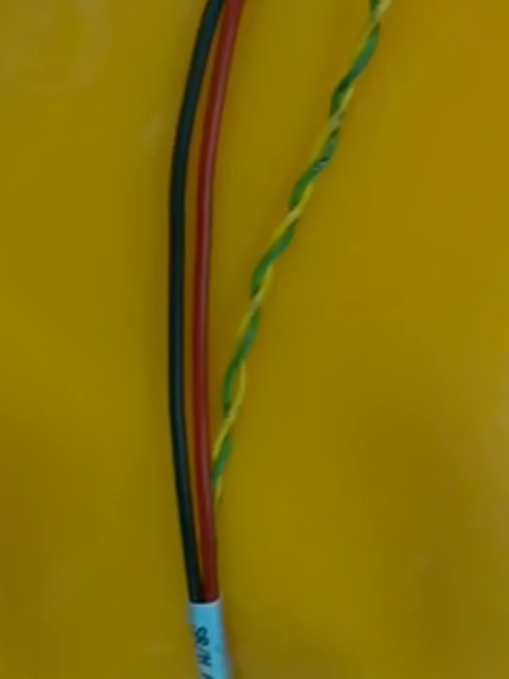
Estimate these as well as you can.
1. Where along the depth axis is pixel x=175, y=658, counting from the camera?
About 112 mm.
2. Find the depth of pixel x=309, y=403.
About 106 mm.
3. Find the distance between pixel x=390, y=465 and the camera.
About 108 mm.
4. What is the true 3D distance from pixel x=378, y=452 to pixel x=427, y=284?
About 22 mm.
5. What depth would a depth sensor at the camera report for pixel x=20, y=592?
About 109 mm.
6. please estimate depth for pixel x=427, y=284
About 104 mm.
